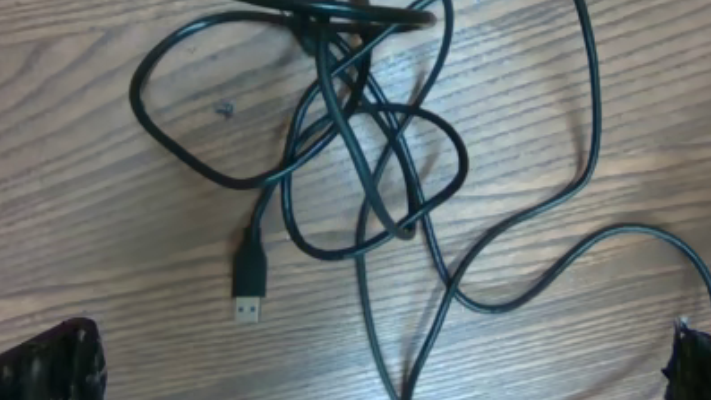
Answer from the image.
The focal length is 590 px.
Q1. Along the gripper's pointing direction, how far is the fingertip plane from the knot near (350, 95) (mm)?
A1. Roughly 222 millimetres.

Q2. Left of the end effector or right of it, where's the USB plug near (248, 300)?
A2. I'm going with left.

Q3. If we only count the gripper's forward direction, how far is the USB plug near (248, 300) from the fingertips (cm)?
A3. Estimated 17.2 centimetres.

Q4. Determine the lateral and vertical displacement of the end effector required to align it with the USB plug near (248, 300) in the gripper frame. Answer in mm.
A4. The gripper should go 78 millimetres to the left and 136 millimetres down.

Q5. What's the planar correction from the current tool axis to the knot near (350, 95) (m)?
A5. The in-plane displacement from the gripper axis to the knot near (350, 95) amounts to 0.024 metres to the left and 0.039 metres down.

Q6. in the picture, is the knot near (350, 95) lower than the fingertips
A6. No.

